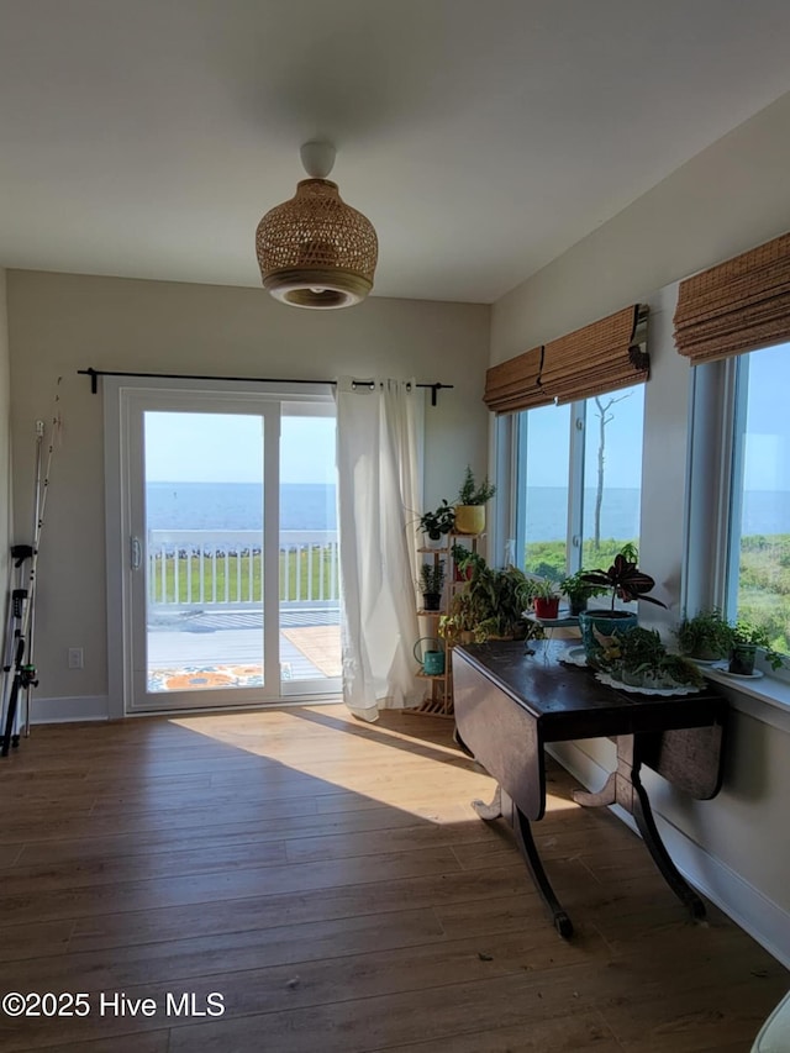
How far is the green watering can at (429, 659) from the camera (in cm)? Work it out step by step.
Endpoints: (429, 636), (429, 677)
Real size ~ 23.4 cm
Apparent size = 677 - 636 = 41 px
Focal length ~ 640 px
Distance = focal length * real size / apparent size = 640 * 23.4 / 41 = 365.3 cm
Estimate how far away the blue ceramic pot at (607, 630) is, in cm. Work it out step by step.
Endpoints: (579, 623), (637, 623)
Real size ~ 20.7 cm
Apparent size = 637 - 579 = 58 px
Distance = focal length * real size / apparent size = 640 * 20.7 / 58 = 228.4 cm
